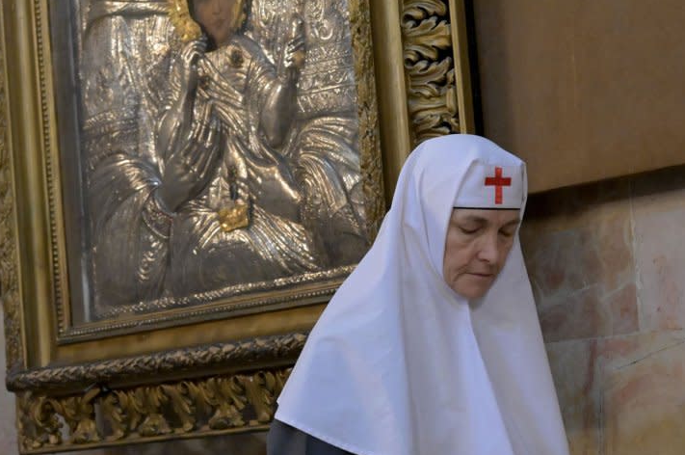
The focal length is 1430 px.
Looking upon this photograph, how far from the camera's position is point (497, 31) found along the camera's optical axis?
4.03 meters

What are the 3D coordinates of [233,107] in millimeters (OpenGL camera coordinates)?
(-345, 381, -4530)

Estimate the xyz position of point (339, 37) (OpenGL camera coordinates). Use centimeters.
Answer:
(-1, 56, -422)

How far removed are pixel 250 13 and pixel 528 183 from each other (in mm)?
1137

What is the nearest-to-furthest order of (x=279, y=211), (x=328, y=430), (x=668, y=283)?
1. (x=328, y=430)
2. (x=668, y=283)
3. (x=279, y=211)

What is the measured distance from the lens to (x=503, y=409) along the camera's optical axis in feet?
11.0

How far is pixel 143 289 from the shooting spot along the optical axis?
15.5ft

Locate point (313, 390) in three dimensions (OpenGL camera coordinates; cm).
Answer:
(-6, -36, -316)

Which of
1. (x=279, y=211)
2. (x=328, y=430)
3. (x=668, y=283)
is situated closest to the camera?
(x=328, y=430)

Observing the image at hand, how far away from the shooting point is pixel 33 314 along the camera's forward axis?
490 cm

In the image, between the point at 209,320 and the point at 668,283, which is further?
the point at 209,320

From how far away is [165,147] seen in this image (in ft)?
15.4

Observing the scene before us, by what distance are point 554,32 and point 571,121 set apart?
26 centimetres

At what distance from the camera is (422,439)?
3.17m

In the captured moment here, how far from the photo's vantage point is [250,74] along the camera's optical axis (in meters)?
4.48

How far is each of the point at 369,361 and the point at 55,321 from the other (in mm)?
2019

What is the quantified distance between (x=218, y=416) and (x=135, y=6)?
141cm

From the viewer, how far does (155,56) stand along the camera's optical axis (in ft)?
15.5

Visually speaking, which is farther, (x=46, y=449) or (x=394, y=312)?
(x=46, y=449)

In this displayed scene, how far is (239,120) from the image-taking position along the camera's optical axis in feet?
14.8

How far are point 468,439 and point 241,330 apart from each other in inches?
53.5

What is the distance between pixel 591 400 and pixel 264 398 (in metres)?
1.03

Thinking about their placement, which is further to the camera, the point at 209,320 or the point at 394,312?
the point at 209,320
